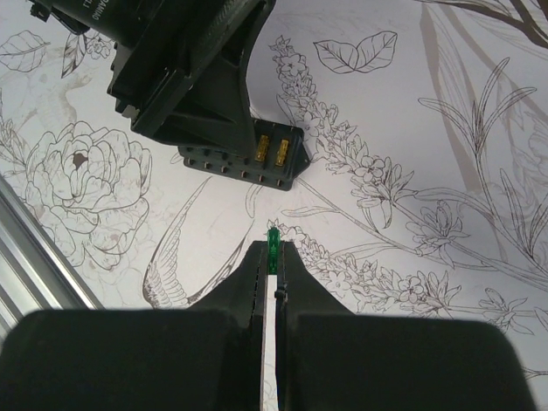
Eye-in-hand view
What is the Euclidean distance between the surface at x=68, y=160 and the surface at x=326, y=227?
248 millimetres.
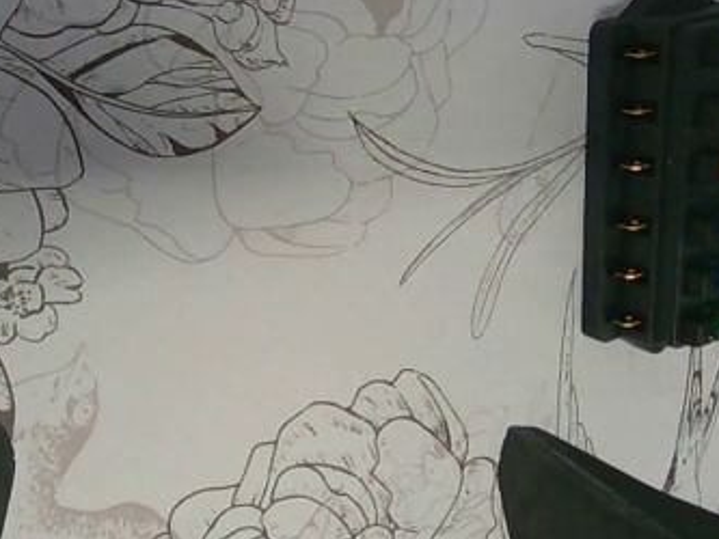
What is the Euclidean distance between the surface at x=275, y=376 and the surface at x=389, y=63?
84 millimetres.
